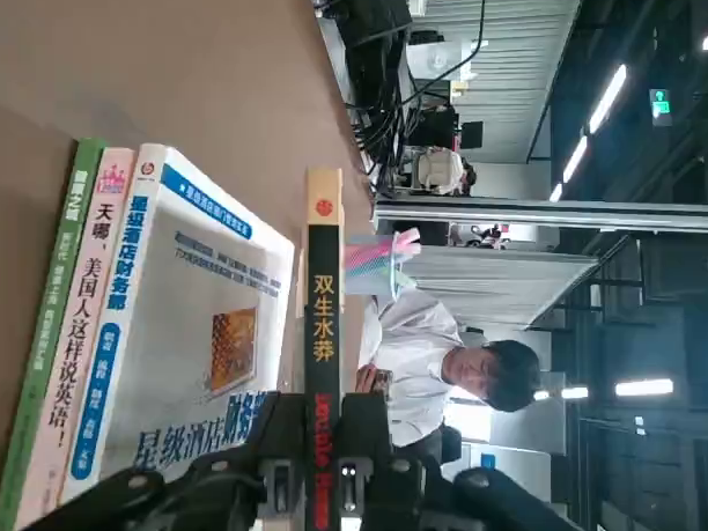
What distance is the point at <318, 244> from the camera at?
The point at <318, 244> sits 13.1 cm from the camera.
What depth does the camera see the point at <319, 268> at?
The depth of the point at <319, 268> is 13.0 cm.
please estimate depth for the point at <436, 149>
From the lens, the point at <436, 149> is about 478.3 cm away.
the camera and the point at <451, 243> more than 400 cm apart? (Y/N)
Y
